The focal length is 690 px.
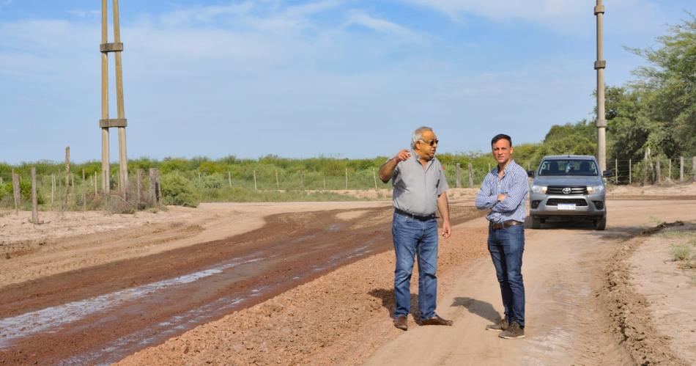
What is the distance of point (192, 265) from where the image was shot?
13773 millimetres

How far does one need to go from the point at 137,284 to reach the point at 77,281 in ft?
4.02

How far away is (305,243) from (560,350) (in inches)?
449

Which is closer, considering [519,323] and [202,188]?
[519,323]

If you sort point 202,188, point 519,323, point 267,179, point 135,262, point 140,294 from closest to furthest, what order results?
point 519,323 → point 140,294 → point 135,262 → point 202,188 → point 267,179

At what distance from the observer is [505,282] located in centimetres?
719

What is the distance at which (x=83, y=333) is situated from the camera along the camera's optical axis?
7910 mm

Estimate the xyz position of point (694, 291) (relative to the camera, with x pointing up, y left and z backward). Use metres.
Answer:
(-1.42, -4.55, -9.09)

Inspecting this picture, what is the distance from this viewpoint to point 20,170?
55.2 metres

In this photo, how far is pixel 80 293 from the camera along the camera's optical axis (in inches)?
420

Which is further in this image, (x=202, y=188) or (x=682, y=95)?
(x=202, y=188)

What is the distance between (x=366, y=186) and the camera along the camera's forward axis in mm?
56719

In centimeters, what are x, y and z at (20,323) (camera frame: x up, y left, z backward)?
(-173, 405, -858)

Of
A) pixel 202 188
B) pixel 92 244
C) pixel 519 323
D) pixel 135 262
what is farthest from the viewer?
pixel 202 188

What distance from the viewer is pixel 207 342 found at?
6.89 metres

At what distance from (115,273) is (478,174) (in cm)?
5273

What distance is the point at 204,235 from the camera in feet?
66.1

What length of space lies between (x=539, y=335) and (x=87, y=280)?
26.4 feet

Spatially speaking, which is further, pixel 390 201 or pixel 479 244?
pixel 390 201

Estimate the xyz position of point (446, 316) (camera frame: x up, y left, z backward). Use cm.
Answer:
(-154, -114, -800)

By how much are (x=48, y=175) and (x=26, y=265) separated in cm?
4376

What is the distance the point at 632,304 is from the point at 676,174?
35270 millimetres

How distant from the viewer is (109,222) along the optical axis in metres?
22.5
